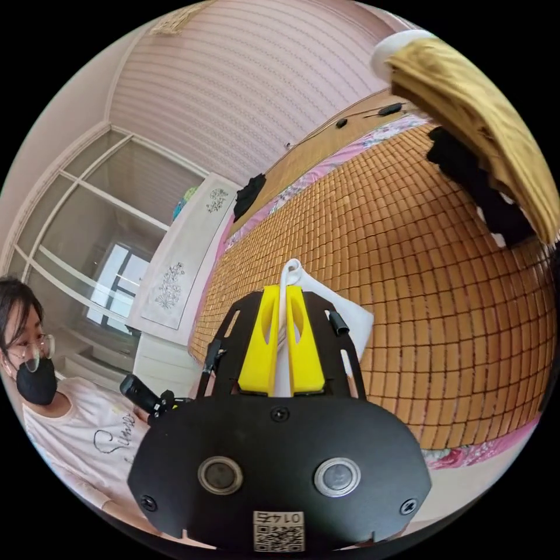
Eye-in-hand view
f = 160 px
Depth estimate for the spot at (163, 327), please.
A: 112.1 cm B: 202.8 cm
A
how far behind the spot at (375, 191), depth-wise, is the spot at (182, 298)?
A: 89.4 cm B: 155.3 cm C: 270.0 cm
A
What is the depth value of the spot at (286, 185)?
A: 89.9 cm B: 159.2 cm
A
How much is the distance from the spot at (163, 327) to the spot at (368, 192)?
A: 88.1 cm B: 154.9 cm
B
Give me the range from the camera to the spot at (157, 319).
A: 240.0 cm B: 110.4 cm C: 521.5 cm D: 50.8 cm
B
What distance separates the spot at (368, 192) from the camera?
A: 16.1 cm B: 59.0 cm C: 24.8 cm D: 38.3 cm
D
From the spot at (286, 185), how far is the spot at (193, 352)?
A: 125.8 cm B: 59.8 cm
A
